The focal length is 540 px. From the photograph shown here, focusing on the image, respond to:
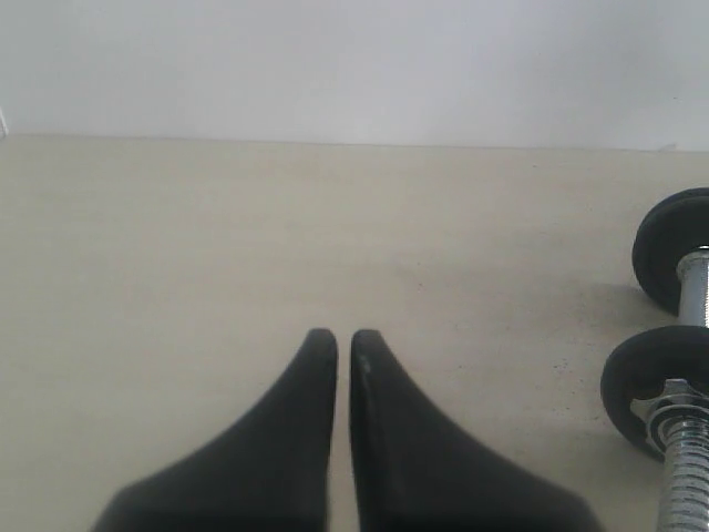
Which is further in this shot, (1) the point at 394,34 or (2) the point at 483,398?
(1) the point at 394,34

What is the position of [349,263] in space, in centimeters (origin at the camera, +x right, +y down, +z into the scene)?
(-0.3, 1.9, 46.4)

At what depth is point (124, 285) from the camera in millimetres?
441

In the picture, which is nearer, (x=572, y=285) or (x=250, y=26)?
(x=572, y=285)

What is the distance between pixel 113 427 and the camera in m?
0.326

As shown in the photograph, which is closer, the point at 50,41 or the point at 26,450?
the point at 26,450

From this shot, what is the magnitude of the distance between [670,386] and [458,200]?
0.310m

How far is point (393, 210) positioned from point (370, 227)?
0.041 m

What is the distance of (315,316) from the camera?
0.408m

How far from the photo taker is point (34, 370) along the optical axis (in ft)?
1.196

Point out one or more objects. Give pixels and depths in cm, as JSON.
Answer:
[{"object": "nutted disc", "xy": [654, 382], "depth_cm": 27.9}, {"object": "plate", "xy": [672, 249], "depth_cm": 39.5}, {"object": "bar", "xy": [692, 290], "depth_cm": 35.3}]

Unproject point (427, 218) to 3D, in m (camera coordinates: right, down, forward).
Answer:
(0.071, -0.021, 0.524)

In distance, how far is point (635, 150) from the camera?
653 mm

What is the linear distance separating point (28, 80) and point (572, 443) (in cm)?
68.2

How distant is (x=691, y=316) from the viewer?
0.332 meters

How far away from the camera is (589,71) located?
0.611 m

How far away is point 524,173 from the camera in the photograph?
1.984ft

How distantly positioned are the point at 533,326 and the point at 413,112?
0.336 meters
